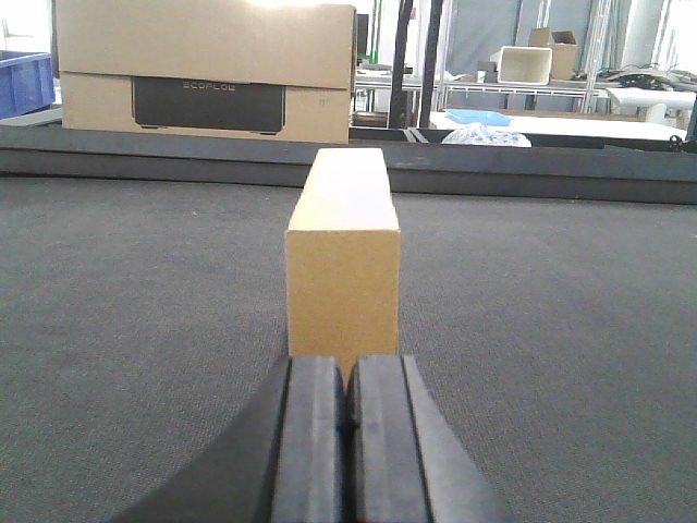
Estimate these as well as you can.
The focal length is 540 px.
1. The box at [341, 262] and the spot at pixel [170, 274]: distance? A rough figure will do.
Just about 36 cm.
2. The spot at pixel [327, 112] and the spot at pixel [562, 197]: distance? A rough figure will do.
Just about 43 cm.
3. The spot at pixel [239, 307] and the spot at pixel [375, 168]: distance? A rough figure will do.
Just about 20 cm.
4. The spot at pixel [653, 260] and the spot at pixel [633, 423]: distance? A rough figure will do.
Just about 38 cm.
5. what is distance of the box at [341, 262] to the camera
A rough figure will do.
Estimated at 25 cm.
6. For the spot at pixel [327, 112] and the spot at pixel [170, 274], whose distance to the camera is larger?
That would be the spot at pixel [327, 112].
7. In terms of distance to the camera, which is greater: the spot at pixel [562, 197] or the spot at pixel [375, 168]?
That would be the spot at pixel [562, 197].
